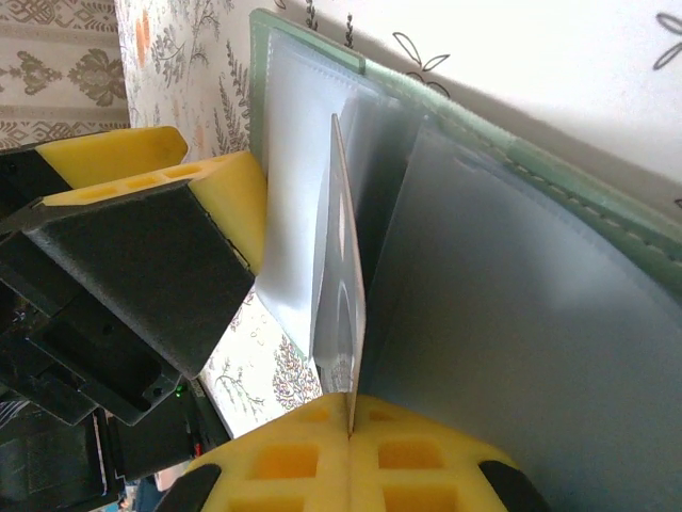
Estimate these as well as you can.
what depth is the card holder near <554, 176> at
6 centimeters
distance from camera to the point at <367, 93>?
9 centimeters
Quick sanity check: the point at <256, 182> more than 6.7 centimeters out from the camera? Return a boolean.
true
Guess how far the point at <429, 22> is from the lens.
8 centimeters
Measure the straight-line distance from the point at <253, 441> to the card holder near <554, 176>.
6 centimeters
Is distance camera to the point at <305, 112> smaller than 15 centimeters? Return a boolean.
true
